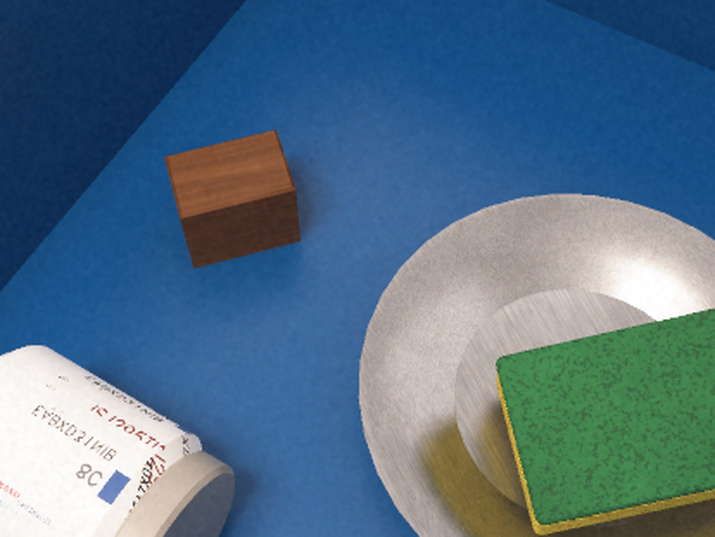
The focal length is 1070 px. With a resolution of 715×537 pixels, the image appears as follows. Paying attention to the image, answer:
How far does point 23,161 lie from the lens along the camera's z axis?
0.47m

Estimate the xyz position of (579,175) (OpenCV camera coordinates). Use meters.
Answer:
(0.110, -0.046, 0.533)

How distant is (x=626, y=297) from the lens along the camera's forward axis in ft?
1.62

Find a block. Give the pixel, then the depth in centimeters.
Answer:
[235,197], 46.9 centimeters

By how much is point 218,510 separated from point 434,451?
9.6cm

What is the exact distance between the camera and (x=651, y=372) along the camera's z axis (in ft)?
1.38

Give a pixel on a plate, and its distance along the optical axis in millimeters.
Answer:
(463, 434), 464 millimeters

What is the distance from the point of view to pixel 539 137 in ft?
1.78

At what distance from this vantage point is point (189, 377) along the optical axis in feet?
1.58

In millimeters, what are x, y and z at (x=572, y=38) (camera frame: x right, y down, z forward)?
(115, -123, 575)

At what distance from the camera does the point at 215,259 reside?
504 mm

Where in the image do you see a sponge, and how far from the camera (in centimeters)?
[648,418], 41.4 centimeters

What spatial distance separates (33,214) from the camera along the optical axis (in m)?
0.50

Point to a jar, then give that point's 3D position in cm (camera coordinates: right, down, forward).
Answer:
[69,496], at (-10.0, 7.9, 36.8)

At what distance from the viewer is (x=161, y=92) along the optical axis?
551 millimetres
